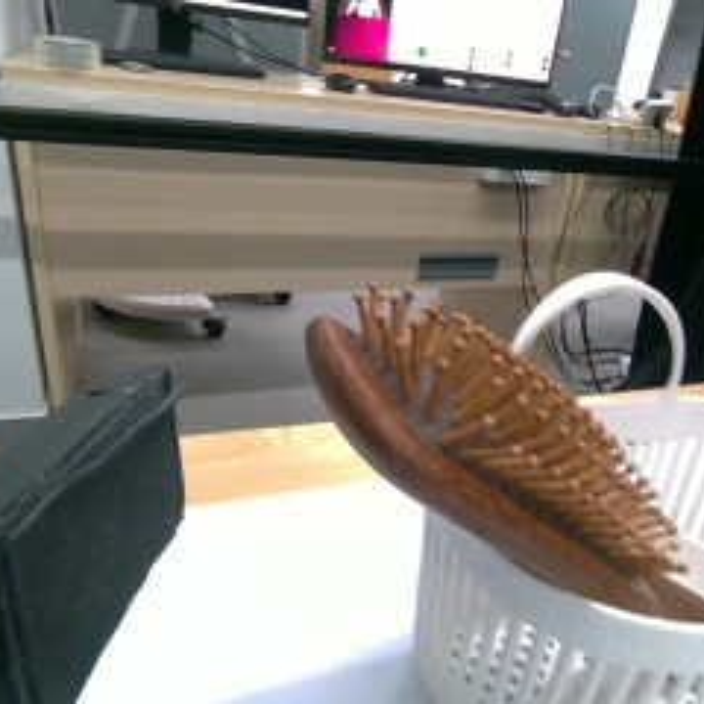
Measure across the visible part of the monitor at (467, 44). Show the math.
True size ≈ 60.5 cm
Edge pixels: (324, 44), (555, 44)
Apparent size = 555 - 324 = 231 px
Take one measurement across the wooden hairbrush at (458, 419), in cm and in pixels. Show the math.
True size ≈ 12.5 cm
Edge pixels: (311, 321), (682, 569)
Apparent size = √((682 - 311)² + (569 - 321)²) = 446 px
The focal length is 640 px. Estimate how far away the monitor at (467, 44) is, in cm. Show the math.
Distance = focal length × true size / apparent size = 640 × 60.5 / 231 = 167.6 cm
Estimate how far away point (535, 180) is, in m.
1.469
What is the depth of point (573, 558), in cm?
15.8
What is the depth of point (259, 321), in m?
1.976
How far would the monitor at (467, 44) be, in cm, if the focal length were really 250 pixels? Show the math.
Distance = focal length × true size / apparent size = 250 × 60.5 / 231 = 65.5 cm
